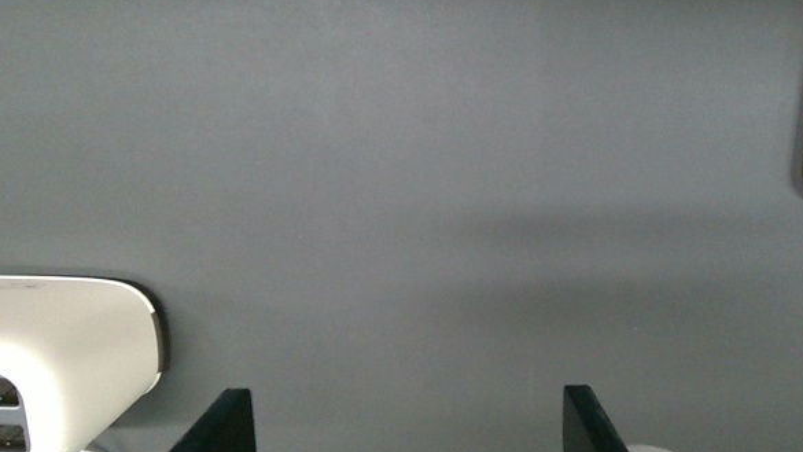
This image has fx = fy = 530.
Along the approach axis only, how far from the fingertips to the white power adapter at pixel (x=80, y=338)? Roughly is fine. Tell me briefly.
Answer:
Looks like 12 in.
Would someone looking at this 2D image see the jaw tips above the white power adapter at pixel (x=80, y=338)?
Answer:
No.
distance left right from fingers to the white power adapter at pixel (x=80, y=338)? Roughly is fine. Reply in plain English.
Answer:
For the white power adapter at pixel (x=80, y=338): 12 in to the left.
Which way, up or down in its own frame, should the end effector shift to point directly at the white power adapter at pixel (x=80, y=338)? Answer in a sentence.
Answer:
For pointing at the white power adapter at pixel (x=80, y=338), the required vertical shift in gripper coordinates is down.
